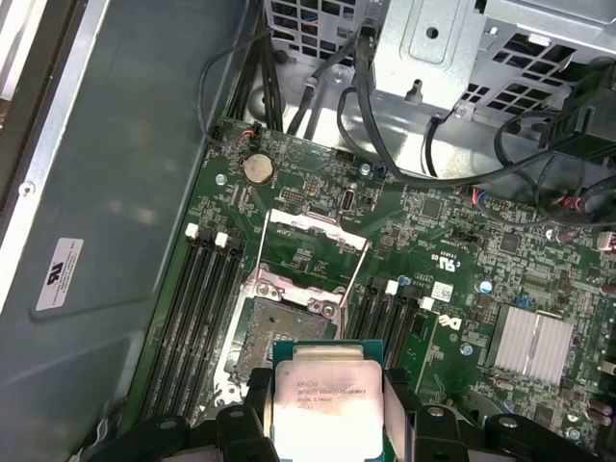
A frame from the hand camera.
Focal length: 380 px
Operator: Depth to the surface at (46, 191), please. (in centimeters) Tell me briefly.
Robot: Close to 12.4 cm.
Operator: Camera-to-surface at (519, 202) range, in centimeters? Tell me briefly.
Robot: 26.4 cm or so.
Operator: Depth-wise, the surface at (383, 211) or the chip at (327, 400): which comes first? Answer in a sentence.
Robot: That would be the chip at (327, 400).
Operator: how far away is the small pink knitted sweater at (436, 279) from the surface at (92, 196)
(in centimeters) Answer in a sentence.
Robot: The camera can't see the small pink knitted sweater from here.
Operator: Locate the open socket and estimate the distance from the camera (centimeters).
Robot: (272, 332), 25.7 cm
